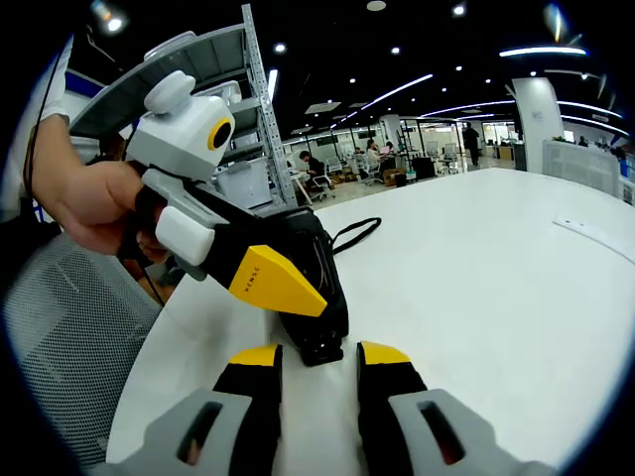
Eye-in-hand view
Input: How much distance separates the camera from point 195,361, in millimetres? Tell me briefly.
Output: The range from the camera to point 195,361 is 134 millimetres.
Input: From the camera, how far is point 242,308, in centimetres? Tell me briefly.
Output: Seen from the camera, point 242,308 lies at a depth of 19.9 centimetres.
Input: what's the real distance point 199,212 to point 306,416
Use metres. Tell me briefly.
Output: The actual distance between point 199,212 and point 306,416 is close to 0.121 metres.
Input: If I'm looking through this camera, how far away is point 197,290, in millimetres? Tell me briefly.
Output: In this image, the depth of point 197,290 is roughly 262 millimetres.
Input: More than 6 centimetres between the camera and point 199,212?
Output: Yes
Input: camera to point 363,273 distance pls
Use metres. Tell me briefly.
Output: From the lens, point 363,273 is about 0.209 metres away.
